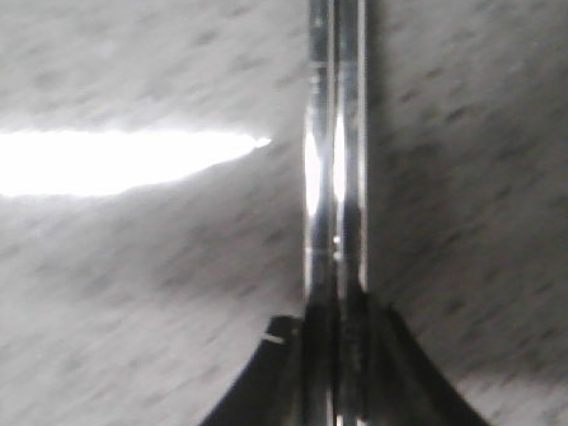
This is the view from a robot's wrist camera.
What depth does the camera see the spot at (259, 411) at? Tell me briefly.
The camera is separated from the spot at (259, 411) by 8 centimeters.
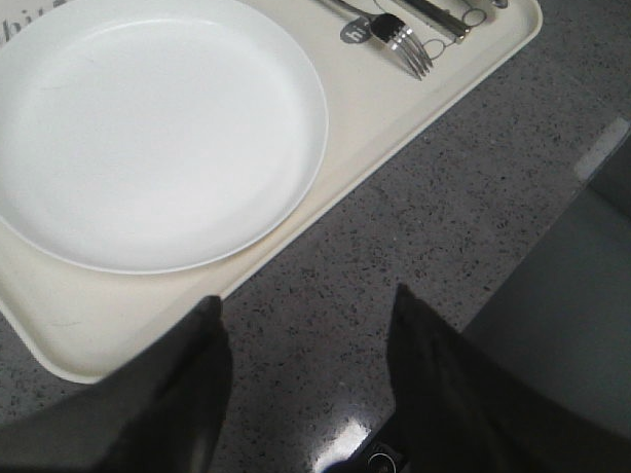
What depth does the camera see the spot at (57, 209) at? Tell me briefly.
The camera is separated from the spot at (57, 209) by 26 centimeters.
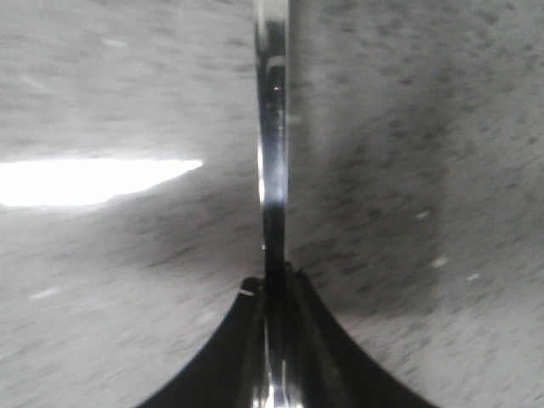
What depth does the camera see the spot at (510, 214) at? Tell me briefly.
The camera is separated from the spot at (510, 214) by 13 centimeters.
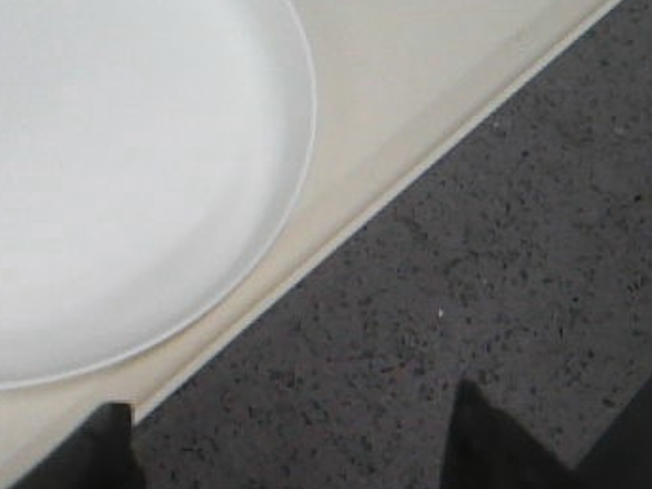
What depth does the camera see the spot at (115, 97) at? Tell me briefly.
The camera is separated from the spot at (115, 97) by 29 centimeters.
